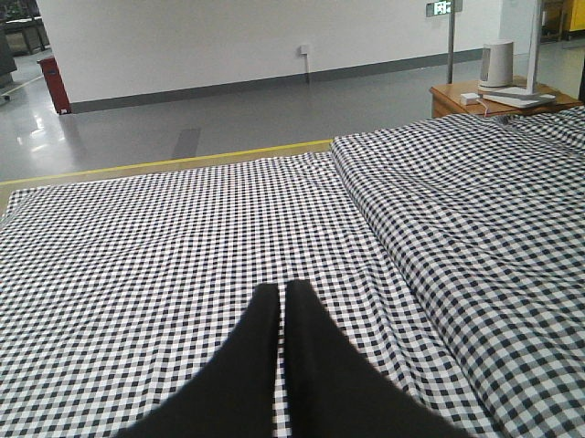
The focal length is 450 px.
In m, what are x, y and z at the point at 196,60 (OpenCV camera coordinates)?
(-0.858, -1.391, 4.536)

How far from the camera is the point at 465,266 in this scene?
28.69 inches

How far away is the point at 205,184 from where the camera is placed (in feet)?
4.44

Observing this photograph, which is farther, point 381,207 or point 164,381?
point 381,207

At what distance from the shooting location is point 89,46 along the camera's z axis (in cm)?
440.0

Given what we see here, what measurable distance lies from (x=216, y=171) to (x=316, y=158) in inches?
12.75

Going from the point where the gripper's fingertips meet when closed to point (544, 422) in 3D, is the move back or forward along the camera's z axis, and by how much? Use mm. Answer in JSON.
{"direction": "forward", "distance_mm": 367}

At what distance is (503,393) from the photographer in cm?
54.2

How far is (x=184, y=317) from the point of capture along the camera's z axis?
31.89 inches

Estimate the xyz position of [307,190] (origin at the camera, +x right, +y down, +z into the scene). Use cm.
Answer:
(6.9, -2.6, 122.3)

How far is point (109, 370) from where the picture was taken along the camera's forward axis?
2.344 feet

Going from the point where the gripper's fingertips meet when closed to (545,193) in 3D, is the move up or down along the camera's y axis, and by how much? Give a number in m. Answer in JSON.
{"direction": "up", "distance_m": 0.042}

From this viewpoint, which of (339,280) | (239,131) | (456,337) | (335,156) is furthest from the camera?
(239,131)

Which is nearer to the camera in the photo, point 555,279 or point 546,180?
point 555,279

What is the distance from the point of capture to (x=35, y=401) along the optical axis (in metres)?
0.67

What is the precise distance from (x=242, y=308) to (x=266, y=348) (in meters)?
0.75

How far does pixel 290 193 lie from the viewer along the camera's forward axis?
1218 millimetres

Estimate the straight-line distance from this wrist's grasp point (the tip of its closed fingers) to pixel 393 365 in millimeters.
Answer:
592

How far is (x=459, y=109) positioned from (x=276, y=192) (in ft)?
3.01

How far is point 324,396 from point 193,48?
15.595 ft

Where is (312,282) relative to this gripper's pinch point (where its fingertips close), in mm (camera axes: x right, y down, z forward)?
(57, 127, 738)

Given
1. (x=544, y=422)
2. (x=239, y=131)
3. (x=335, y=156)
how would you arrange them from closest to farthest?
(x=544, y=422) < (x=335, y=156) < (x=239, y=131)

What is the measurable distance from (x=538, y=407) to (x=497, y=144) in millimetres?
771

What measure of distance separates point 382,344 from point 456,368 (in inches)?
4.23

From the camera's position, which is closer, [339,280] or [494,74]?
[339,280]

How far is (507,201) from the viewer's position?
0.89 meters

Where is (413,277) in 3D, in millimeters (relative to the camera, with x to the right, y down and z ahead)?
(226, 134, 782)
